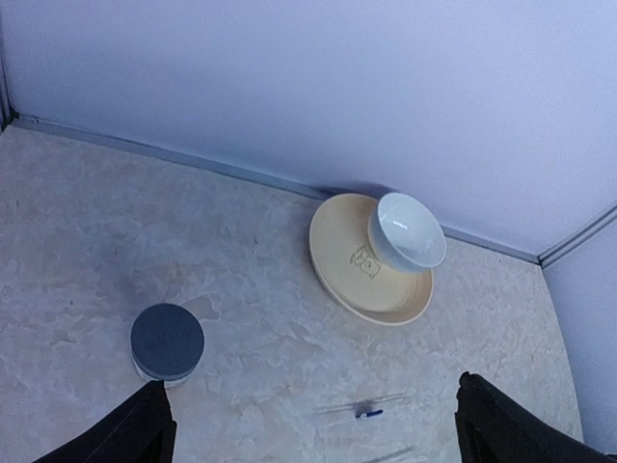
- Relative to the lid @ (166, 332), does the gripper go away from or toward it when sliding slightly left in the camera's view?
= toward
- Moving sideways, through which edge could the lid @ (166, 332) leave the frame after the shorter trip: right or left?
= left
